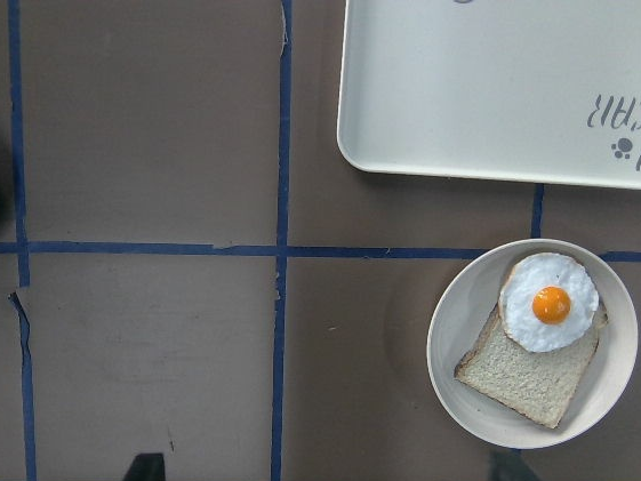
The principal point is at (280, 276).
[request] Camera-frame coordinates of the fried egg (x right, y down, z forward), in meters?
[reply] (0.240, 0.019, 0.476)
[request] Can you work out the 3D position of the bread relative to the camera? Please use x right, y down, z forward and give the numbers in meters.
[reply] (0.240, 0.101, 0.499)
